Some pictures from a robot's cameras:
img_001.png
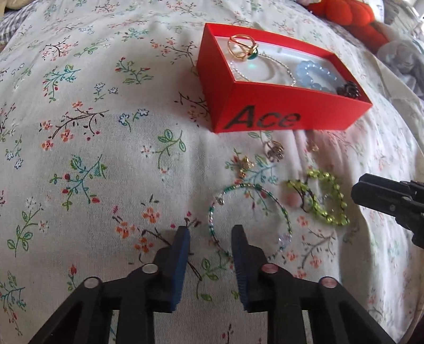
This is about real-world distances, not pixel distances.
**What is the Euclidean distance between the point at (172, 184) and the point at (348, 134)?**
Around 8.7 in, point to point.

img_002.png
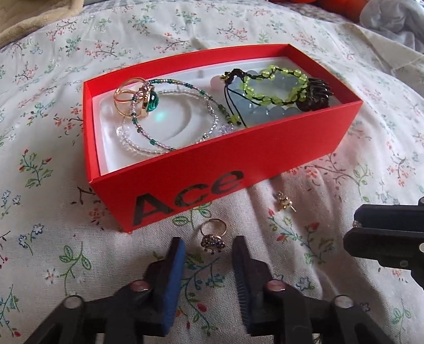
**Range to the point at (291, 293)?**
Maybe 2.8 in.

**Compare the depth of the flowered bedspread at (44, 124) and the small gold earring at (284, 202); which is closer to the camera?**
The small gold earring is closer.

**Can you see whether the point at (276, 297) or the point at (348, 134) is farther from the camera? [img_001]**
My answer is the point at (348, 134).

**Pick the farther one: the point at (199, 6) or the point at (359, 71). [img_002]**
Looks like the point at (199, 6).

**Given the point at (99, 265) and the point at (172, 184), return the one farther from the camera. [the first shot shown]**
I'd go with the point at (172, 184).

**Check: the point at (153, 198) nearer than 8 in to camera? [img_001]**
yes

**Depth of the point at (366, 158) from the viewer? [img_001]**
About 7.6 in.

